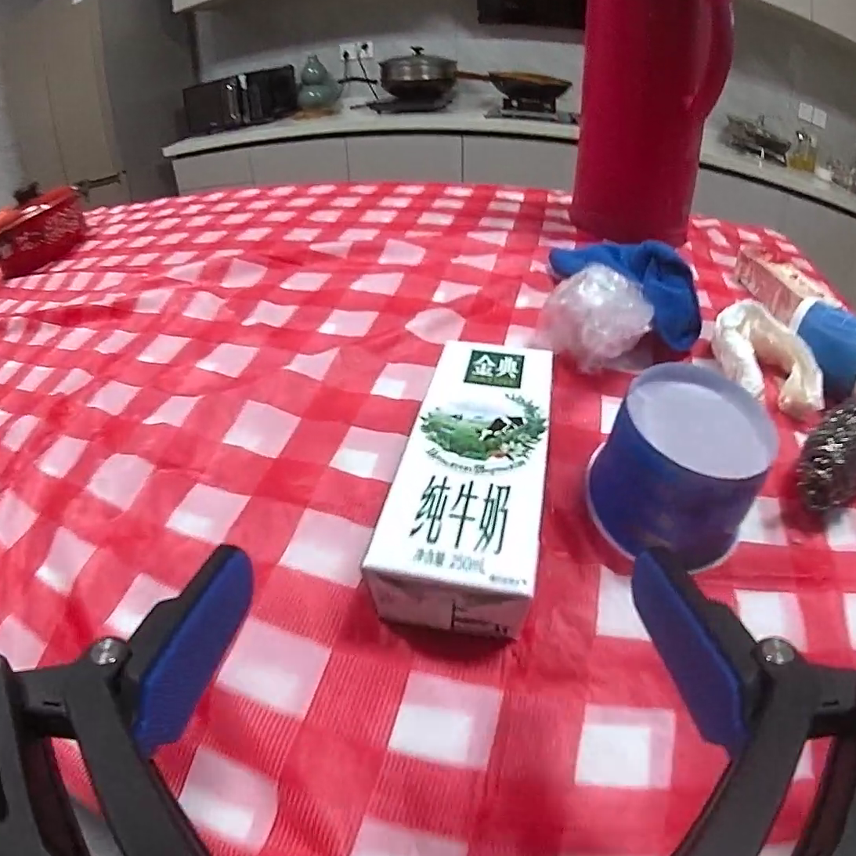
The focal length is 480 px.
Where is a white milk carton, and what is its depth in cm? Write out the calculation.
Position in the image: (464, 478)
Edge pixels: (395, 476), (543, 497)
Size in the image = sqrt((543 - 395)**2 + (497 - 476)**2) = 149 px
Physical size ~ 5.1 cm
Depth = focal length * physical size / size in the image = 480 * 5.1 / 149 = 16.4 cm
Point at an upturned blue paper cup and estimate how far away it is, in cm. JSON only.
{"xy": [675, 470], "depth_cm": 15.2}
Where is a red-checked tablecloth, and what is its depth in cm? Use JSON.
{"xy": [139, 431], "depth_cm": 23.7}
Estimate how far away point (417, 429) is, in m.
0.185
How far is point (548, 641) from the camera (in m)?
0.154
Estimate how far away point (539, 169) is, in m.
1.466
